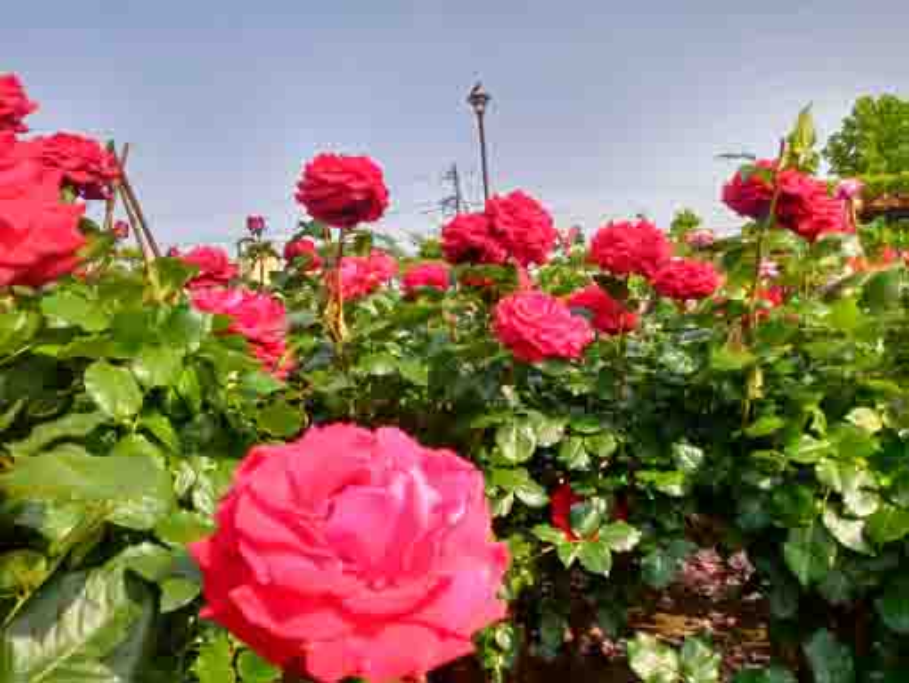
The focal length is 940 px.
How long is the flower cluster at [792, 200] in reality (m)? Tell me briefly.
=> I'd put the flower cluster at [792, 200] at 0.150 meters.
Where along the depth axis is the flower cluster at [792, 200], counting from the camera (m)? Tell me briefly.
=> Looks like 1.080 meters.
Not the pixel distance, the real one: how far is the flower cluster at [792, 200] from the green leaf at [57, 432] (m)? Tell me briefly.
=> 0.825 meters or so.
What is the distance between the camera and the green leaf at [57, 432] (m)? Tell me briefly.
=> It's 0.623 meters away.
